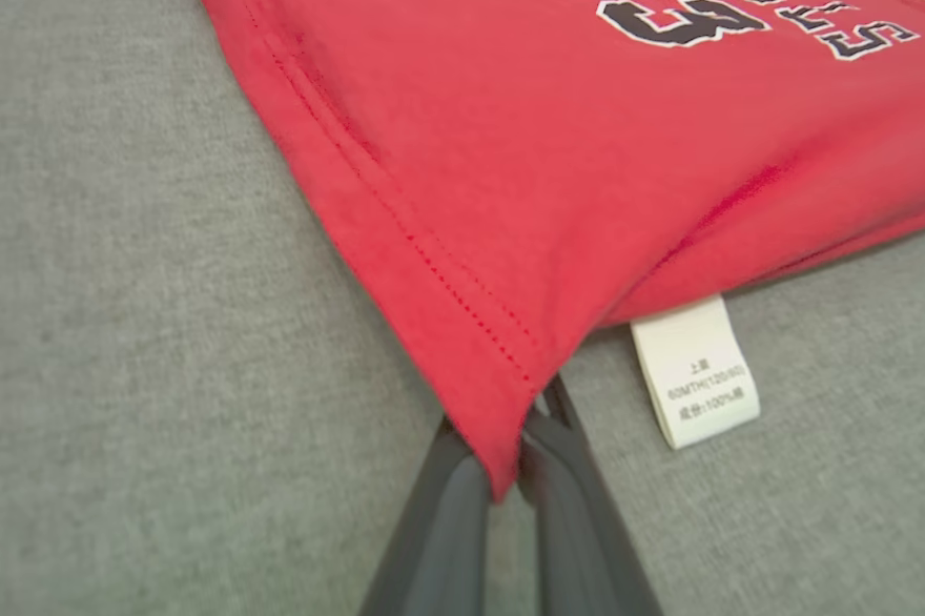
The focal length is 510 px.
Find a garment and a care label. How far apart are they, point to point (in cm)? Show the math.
Garment: at (559, 119), depth ≈ 14.3 cm
Care label: at (694, 371), depth ≈ 11.4 cm
Offset in the image plane ≈ 7.3 cm
Depth offset = 14.3 - 11.4 = 2.9 cm
Total distance = sqrt(offset in the image plane^2 + depth offset^2) = sqrt(7.3^2 + 2.9^2) = 7.9 cm
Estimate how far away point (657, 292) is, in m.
0.116
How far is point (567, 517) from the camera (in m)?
0.068
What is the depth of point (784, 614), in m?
0.098
